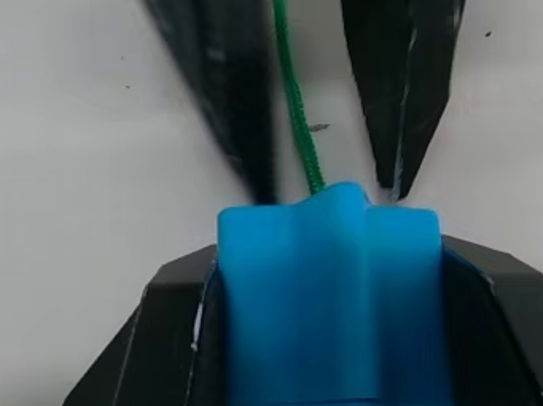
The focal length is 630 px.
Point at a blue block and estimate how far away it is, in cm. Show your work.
Location: (333, 276)
Edges: (226, 308), (439, 293)
Apparent size = √((439 − 226)² + (308 − 293)²) = 214 px
True size ≈ 2.9 cm
Distance = focal length × true size / apparent size = 630 × 2.9 / 214 = 8.5 cm
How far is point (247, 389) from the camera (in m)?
0.079
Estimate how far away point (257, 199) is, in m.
0.104
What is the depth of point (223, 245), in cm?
8.6
